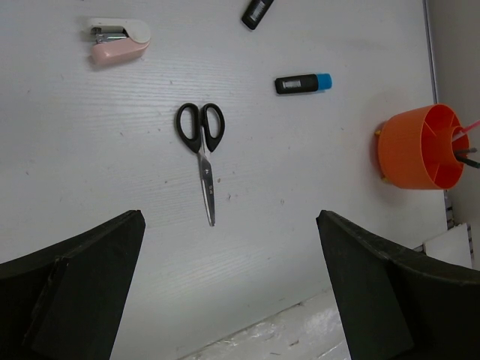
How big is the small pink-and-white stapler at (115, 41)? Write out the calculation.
Physical size ~ 5.4 cm
Edge pixels: (96, 41), (149, 41)
Size in the image = 149 - 96 = 53 px
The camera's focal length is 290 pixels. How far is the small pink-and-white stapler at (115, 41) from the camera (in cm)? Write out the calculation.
Distance from the camera = focal length * physical size / size in the image = 290 * 5.4 / 53 = 29.5 cm
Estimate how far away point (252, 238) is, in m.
0.410
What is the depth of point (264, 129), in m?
0.425
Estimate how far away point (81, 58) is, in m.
0.309
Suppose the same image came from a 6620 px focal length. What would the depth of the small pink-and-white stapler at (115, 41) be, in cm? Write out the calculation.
Distance from the camera = focal length * physical size / size in the image = 6620 * 5.4 / 53 = 674.5 cm
